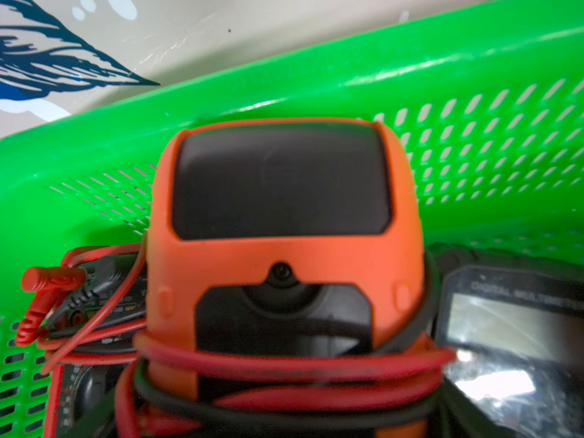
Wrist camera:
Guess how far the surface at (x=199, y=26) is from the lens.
The z-distance from the camera to the surface at (x=199, y=26) is 15.5 cm.
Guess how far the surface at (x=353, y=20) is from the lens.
The z-distance from the camera to the surface at (x=353, y=20) is 18.4 cm.
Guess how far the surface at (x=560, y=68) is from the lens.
The z-distance from the camera to the surface at (x=560, y=68) is 7.9 cm.
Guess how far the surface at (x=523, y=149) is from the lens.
The z-distance from the camera to the surface at (x=523, y=149) is 10.6 cm.
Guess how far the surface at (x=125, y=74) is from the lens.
The z-distance from the camera to the surface at (x=125, y=74) is 16.3 cm.
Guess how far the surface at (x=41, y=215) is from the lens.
The z-distance from the camera to the surface at (x=41, y=215) is 11.0 cm.
